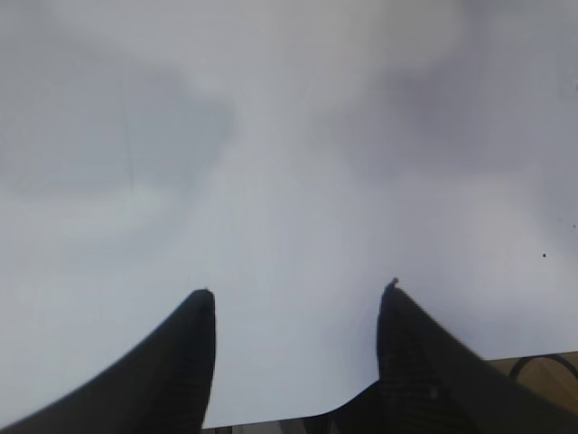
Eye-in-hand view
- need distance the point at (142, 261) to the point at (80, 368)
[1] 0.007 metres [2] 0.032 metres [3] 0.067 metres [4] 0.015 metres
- [3] 0.067 metres
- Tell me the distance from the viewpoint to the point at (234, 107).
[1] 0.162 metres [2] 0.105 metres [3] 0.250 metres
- [3] 0.250 metres
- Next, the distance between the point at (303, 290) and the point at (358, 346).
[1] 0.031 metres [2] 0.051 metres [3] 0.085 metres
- [2] 0.051 metres
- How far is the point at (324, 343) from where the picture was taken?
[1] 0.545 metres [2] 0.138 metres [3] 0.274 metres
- [3] 0.274 metres
